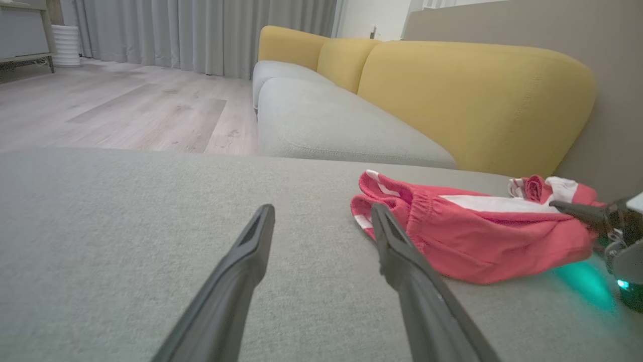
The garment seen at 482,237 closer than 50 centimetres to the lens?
Yes

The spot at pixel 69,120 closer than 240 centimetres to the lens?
Yes

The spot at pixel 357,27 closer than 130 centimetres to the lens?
No

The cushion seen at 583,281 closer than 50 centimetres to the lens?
Yes

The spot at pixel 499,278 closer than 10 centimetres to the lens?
No

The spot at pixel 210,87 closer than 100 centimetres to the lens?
No

